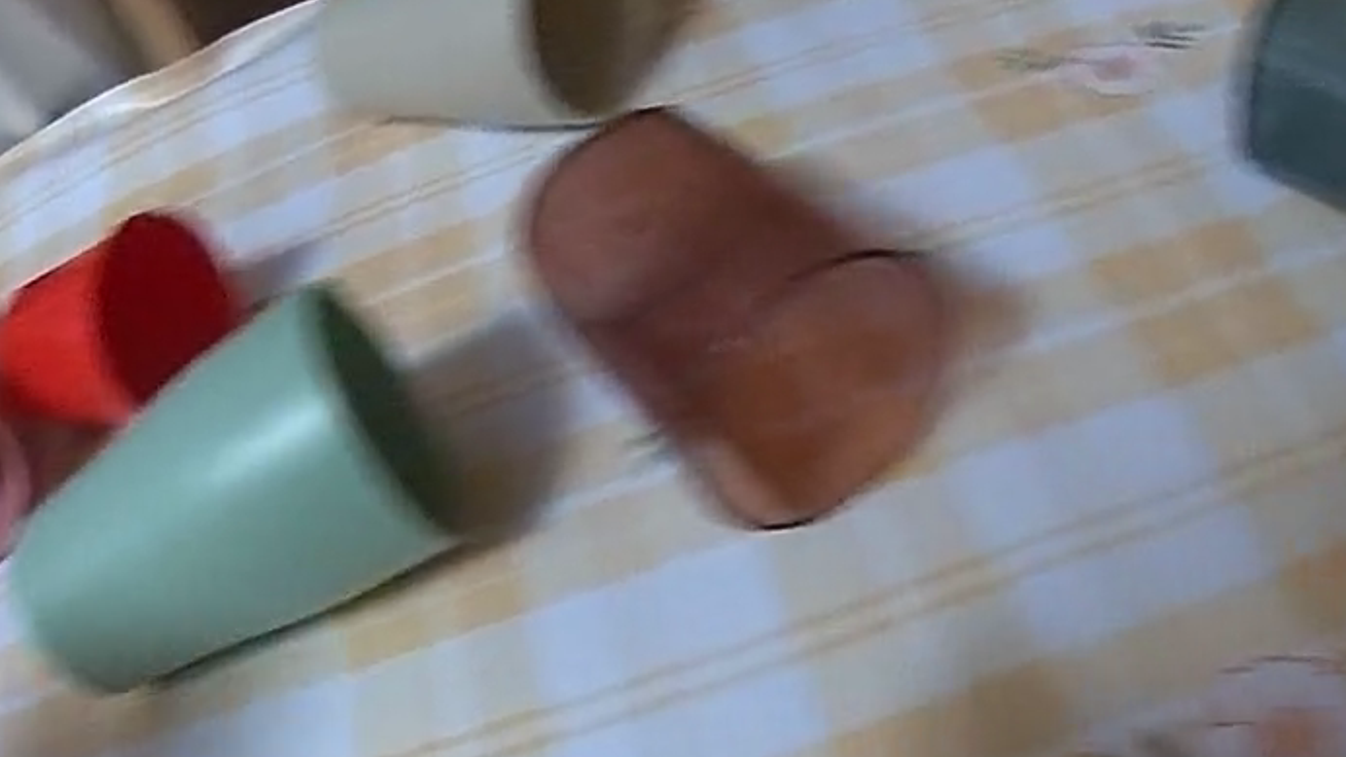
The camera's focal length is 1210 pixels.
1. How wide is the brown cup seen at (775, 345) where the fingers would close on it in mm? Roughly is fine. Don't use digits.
Fifty-nine millimetres.
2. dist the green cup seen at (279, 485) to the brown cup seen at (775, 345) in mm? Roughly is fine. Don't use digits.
One hundred nine millimetres.
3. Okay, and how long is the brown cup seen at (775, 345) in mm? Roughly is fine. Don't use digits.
One hundred six millimetres.
